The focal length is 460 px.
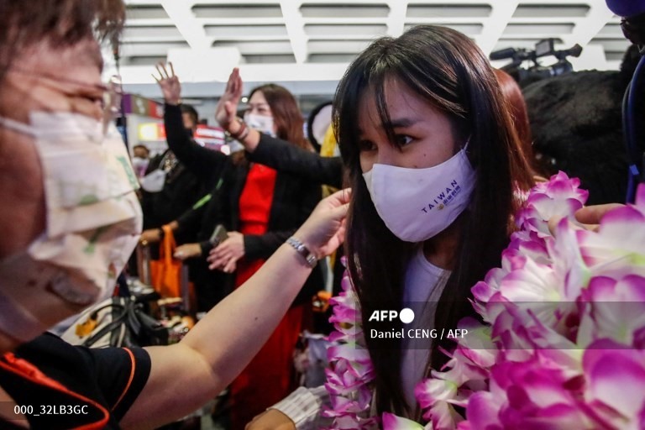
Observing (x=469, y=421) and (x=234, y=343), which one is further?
(x=234, y=343)

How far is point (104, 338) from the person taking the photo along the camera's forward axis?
1.06 metres

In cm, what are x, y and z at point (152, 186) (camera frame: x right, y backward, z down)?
(-77, -210, -13)

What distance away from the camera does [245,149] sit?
4.49ft

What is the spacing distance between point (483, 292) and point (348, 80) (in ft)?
1.13

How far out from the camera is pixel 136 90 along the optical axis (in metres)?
1.03

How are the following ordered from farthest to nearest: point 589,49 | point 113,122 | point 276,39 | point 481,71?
point 589,49 → point 276,39 → point 481,71 → point 113,122

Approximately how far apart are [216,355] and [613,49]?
45.5 inches

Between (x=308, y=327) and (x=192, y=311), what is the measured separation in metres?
0.36

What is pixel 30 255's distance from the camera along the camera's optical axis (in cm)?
37

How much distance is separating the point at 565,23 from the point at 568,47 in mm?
183

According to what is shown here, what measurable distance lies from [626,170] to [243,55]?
2.96ft

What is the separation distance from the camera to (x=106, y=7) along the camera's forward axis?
411 mm

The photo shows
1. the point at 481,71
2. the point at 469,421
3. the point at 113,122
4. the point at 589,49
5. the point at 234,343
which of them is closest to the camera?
the point at 469,421

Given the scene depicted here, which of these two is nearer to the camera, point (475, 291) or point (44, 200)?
point (44, 200)

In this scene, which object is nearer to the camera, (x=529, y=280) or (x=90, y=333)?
(x=529, y=280)

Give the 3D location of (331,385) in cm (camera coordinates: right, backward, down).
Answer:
(1, -68, 25)

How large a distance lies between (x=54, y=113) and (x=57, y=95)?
0.02 m

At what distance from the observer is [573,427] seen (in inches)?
11.2

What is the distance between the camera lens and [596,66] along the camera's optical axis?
3.96 feet

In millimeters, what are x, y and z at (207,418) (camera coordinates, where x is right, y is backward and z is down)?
(-278, -1117, 494)

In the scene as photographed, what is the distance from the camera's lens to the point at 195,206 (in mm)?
1755

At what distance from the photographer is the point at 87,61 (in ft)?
1.36
